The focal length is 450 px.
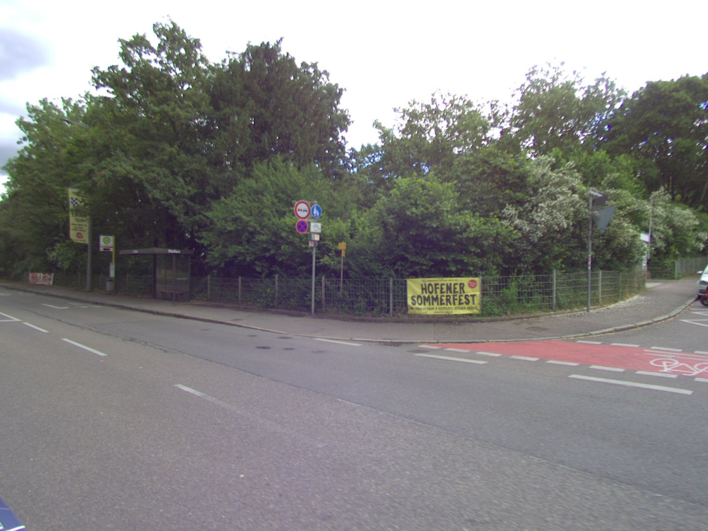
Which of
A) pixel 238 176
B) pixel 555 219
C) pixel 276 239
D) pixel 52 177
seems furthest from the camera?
pixel 52 177

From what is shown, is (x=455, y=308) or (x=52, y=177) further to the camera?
(x=52, y=177)

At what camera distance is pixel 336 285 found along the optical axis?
14440 millimetres

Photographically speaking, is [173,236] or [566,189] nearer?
[566,189]

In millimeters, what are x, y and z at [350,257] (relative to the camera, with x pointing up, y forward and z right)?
(264, 14742, -130)

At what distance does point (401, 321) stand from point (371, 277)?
1745 millimetres

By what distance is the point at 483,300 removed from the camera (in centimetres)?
1277

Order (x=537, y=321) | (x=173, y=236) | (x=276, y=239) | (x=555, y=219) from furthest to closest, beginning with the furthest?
(x=173, y=236), (x=276, y=239), (x=555, y=219), (x=537, y=321)

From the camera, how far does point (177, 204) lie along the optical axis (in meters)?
19.6

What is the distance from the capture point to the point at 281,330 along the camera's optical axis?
12122 mm

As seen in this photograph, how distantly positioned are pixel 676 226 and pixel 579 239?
18502 millimetres

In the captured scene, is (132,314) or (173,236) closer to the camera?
(132,314)

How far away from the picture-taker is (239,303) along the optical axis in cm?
1789

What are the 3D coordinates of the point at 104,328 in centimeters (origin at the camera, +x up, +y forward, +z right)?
(-167, 1222, -683)

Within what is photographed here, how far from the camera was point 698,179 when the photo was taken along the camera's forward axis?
125ft

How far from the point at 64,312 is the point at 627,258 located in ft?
71.5

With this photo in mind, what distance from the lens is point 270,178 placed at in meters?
19.0

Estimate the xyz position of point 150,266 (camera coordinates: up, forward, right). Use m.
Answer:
(-0.05, 26.46, -12.07)

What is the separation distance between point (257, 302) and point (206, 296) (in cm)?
417

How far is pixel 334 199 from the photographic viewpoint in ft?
61.3

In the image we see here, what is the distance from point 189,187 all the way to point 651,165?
111 ft

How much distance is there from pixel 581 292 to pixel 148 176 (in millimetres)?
18397

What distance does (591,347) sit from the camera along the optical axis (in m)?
9.36
